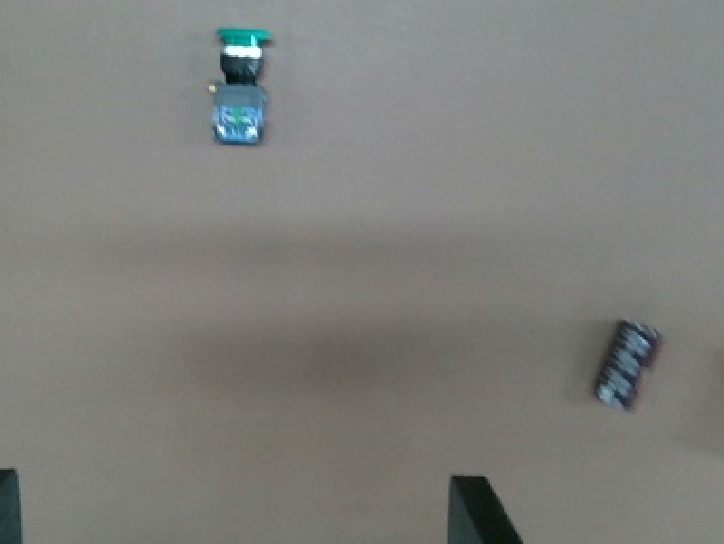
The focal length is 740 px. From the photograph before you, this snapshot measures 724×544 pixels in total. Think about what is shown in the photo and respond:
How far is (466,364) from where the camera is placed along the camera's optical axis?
0.582 metres

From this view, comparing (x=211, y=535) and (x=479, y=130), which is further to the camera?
(x=211, y=535)

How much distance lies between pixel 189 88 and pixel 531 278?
292mm

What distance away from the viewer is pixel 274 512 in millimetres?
600

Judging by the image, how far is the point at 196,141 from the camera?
52.9cm

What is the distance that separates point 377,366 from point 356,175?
148mm

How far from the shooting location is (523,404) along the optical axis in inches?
23.35

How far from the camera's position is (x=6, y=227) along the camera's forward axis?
1.746 feet

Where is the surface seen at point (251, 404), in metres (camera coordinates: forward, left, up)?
(0.578, 0.087, -0.103)

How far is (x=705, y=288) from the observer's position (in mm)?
582

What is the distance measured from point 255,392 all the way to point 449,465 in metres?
0.164

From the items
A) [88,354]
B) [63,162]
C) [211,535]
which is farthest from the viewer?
[211,535]

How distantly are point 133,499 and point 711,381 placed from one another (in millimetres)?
464

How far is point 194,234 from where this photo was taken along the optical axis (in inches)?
21.43

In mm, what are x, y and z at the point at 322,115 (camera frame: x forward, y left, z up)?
(531, 29, 115)

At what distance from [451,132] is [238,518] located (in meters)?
0.348

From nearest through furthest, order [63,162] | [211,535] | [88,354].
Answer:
[63,162], [88,354], [211,535]

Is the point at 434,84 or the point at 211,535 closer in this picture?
the point at 434,84

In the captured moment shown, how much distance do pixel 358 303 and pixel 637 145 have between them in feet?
0.772

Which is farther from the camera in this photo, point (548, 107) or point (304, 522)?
point (304, 522)

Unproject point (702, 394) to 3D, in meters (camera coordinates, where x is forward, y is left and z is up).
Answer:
(0.601, -0.262, -0.094)

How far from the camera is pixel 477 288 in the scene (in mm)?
569

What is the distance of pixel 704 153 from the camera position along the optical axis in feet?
1.829
